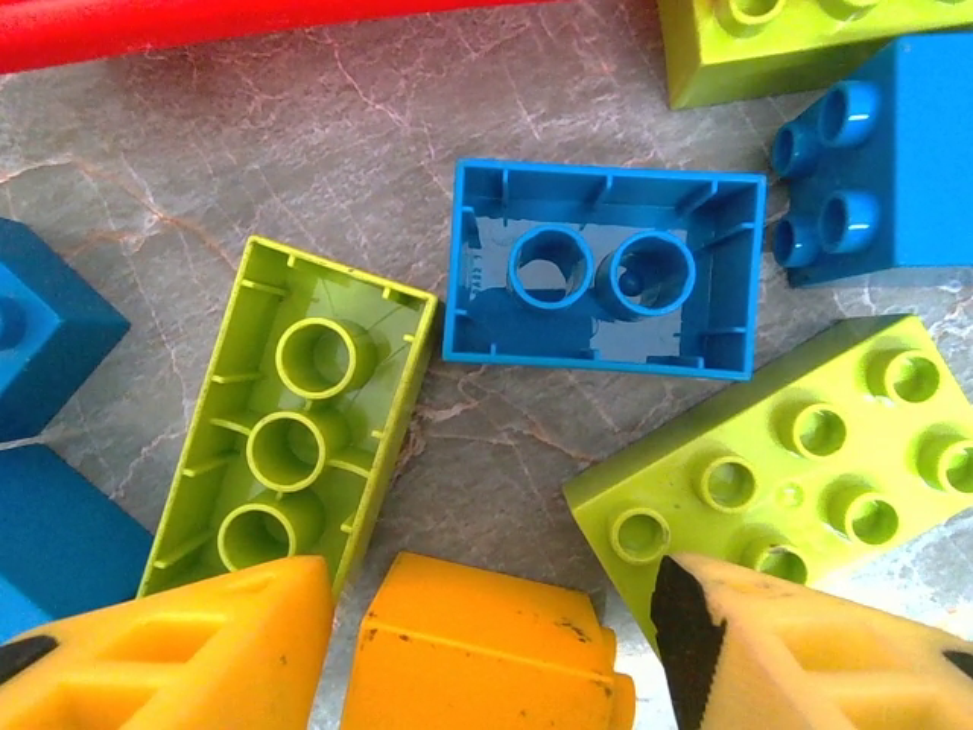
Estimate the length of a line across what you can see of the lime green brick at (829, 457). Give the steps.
Actual size ≈ 6.2 cm
Endpoints: (614, 583), (956, 384)
Size in the image = √((956 - 614)² + (583 - 384)²) = 396 px
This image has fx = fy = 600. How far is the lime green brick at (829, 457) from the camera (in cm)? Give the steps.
Distance = focal length × actual size / size in the image = 600 × 6.2 / 396 = 9.4 cm
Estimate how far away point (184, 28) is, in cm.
8.8
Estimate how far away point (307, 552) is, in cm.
11.2
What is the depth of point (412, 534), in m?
0.12
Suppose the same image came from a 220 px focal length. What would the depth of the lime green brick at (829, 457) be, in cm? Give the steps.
Distance = focal length × actual size / size in the image = 220 × 6.2 / 396 = 3.4 cm
